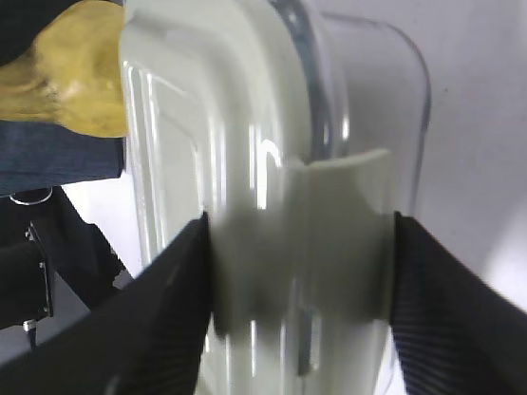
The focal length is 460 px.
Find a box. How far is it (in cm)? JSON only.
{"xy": [237, 130], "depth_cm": 9.1}
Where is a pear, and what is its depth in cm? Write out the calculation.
Position in the image: (70, 67)
Edge pixels: (63, 11), (63, 125)
Apparent size = 125 - 11 = 114 px
True size ≈ 5.8 cm
Distance from the camera = focal length * true size / apparent size = 460 * 5.8 / 114 = 23.4 cm
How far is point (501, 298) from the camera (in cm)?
8.1
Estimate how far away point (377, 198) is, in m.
0.09
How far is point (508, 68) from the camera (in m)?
0.12
